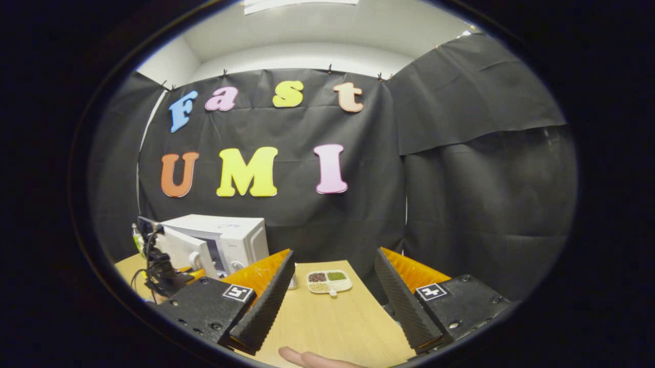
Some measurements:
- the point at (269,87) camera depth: 85.1 cm
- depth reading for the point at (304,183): 86.7 cm
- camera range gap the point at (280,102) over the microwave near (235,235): 40.9 cm
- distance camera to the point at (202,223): 51.7 cm
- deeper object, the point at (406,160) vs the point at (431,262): The point at (406,160)
